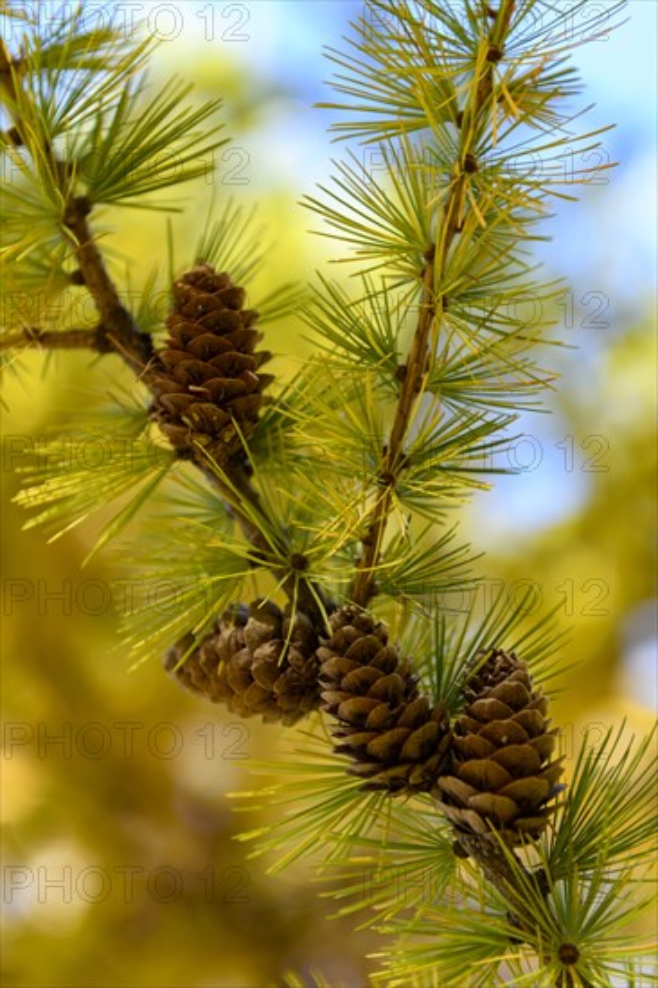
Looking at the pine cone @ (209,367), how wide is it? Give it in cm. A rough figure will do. Looks like 2 cm.
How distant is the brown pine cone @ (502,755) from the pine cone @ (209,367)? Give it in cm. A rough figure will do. That's roughly 9 cm.
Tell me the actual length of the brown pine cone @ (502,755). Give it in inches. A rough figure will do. Best guess, 1 in.
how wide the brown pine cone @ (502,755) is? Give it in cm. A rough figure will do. I'd estimate 2 cm.
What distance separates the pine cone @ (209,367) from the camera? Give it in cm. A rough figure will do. Roughly 35 cm.
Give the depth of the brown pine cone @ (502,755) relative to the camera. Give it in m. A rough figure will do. The brown pine cone @ (502,755) sits about 0.33 m away.
